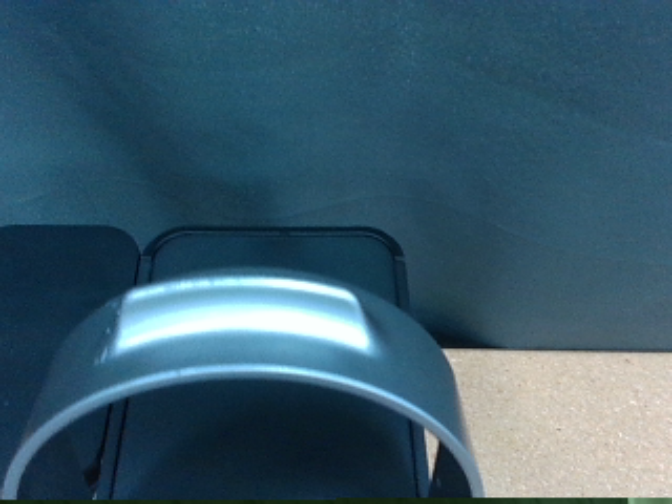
Query: What's the range from the camera to the point at (521, 108), in millimetres? Return JSON.
Result: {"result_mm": 364}
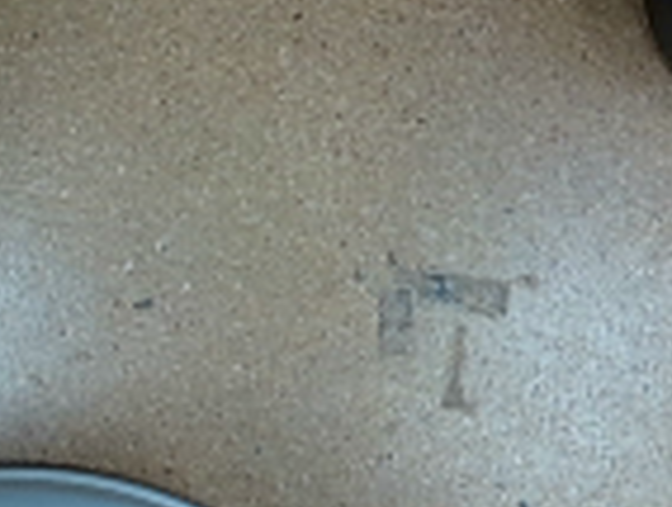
Query: What's the range from the camera to the point at (428, 362), in millimetres? Return JSON.
Result: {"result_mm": 516}
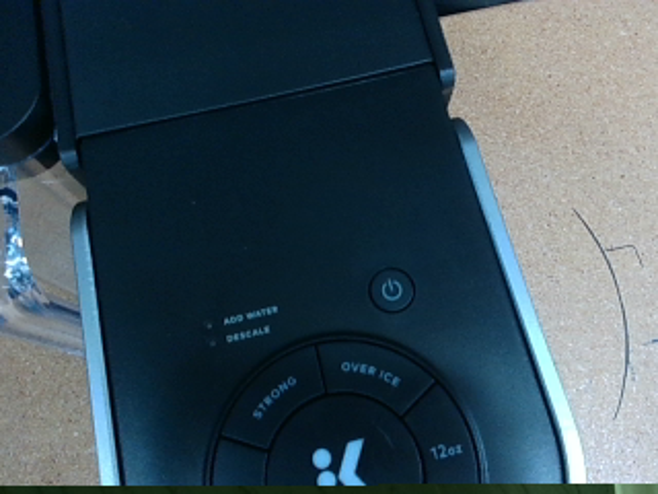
Query: What's the range from the camera to the point at (348, 173), in millimetres? Return JSON.
Result: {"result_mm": 181}
